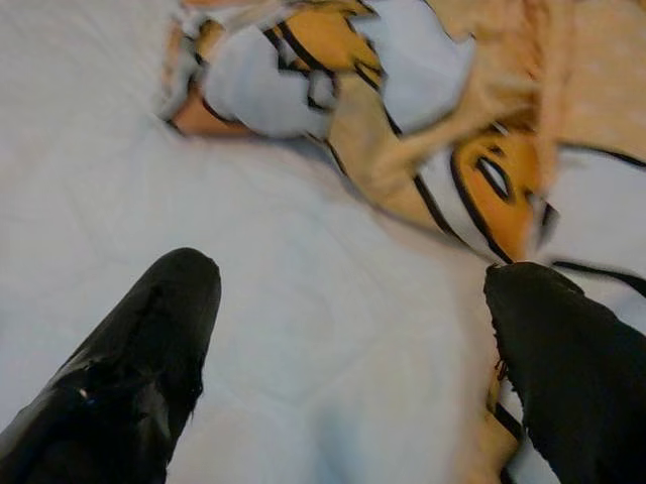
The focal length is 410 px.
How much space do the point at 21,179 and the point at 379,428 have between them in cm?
28.5

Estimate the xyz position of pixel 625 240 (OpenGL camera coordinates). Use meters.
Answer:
(0.138, -0.001, -0.185)

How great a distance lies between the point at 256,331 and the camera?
0.218m

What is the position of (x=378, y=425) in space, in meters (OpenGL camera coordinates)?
(0.026, -0.089, -0.193)

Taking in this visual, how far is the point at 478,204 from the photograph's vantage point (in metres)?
0.222

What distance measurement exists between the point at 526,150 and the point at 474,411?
14.0 cm

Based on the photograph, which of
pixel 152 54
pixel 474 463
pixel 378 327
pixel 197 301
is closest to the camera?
pixel 197 301

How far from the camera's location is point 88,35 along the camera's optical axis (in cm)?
40.9

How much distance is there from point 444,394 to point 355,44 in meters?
0.212

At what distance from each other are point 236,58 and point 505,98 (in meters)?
0.173

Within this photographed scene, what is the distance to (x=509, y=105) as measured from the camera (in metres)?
0.254

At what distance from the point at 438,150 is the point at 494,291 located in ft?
0.543

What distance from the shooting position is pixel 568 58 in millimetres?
264

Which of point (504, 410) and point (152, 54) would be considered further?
point (152, 54)

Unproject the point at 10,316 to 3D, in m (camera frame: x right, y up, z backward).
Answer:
(-0.172, -0.043, -0.223)

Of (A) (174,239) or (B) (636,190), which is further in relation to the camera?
(A) (174,239)

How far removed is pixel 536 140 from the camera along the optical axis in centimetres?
22.4

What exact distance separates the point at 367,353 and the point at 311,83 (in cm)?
16.0

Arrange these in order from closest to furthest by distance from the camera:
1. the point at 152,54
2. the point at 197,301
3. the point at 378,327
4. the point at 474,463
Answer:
the point at 197,301 < the point at 474,463 < the point at 378,327 < the point at 152,54

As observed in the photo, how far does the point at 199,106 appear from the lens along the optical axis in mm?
291

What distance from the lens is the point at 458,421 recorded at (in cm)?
18.4

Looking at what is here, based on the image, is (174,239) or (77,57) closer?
(174,239)

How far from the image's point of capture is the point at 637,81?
24.5 centimetres
